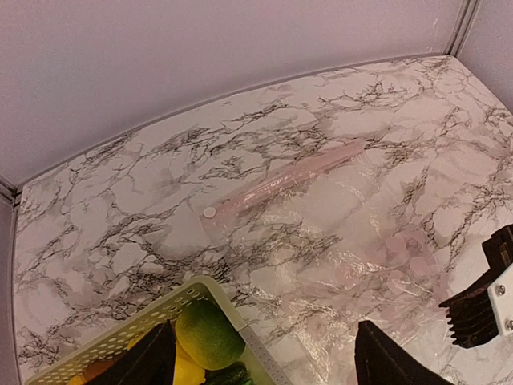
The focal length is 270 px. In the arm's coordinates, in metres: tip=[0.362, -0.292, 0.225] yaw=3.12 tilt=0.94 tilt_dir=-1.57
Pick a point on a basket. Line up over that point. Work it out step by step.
Basket: at (111, 344)
Going straight down, the gripper lands at: (271, 337)
Offset right in the picture ~ -0.173 m
Offset up in the picture ~ -0.021 m
Picture right, in the arm's axes = (cos(yaw), sin(yaw)) = (cos(3.12), sin(3.12)) = (-1.000, 0.022)
Picture up, in the arm's axes = (-sin(yaw), cos(yaw)) = (-0.022, -1.000)
Move = offset right * picture right + offset up * picture up = -0.173 * (-1.000, 0.022) + (-0.021) * (-0.022, -1.000) = (0.173, 0.017) m
Target = tip + move = (0.362, -0.292) + (0.173, 0.017) = (0.535, -0.275) m
Distance to move = sqrt(0.173**2 + 0.017**2) = 0.174 m
Lined up already (within 0.02 m)? 0.174 >= 0.02, so no
